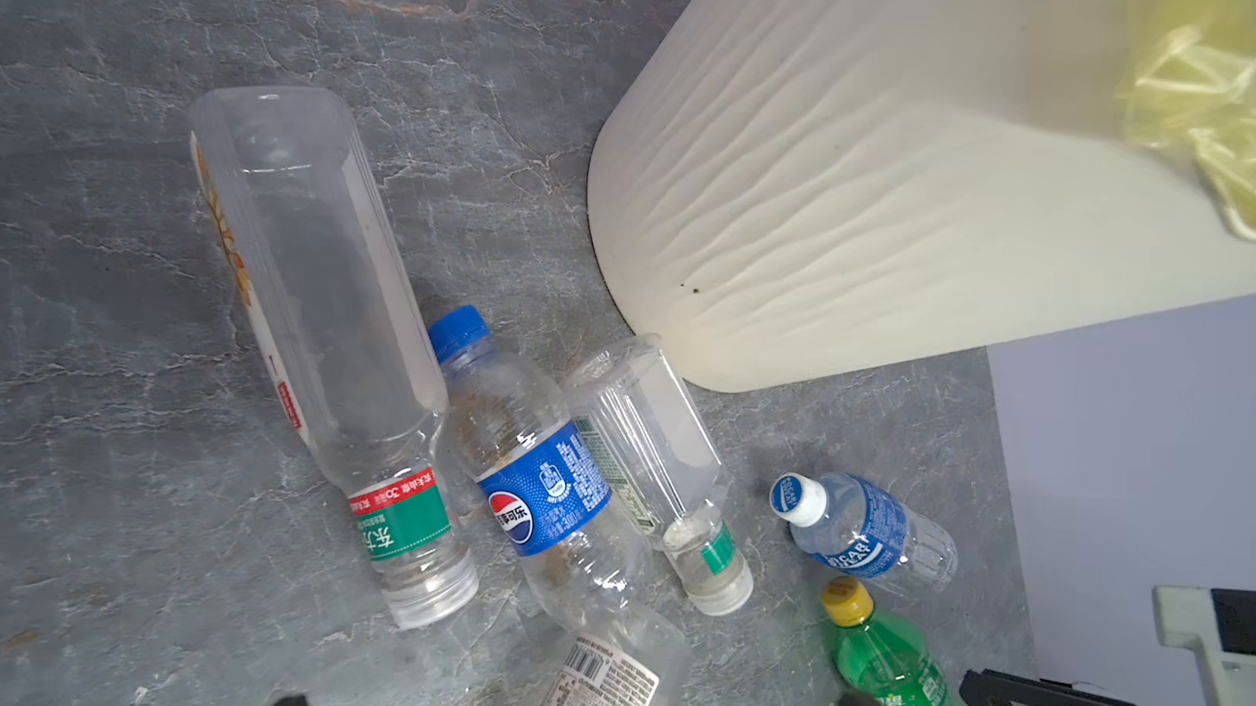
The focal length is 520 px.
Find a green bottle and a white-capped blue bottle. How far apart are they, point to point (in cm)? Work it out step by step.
Green bottle: at (883, 659), depth ≈ 36.5 cm
White-capped blue bottle: at (852, 527), depth ≈ 35.0 cm
Difference in the image plane ≈ 9.4 cm
Depth difference = 36.5 - 35.0 = 1.5 cm
Straight-line distance = √(difference in the image plane² + depth difference²) = √(9.4² + 1.5²) = 9.5 cm
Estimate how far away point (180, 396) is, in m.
0.224
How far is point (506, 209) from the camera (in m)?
0.316
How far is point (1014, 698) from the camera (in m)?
0.301
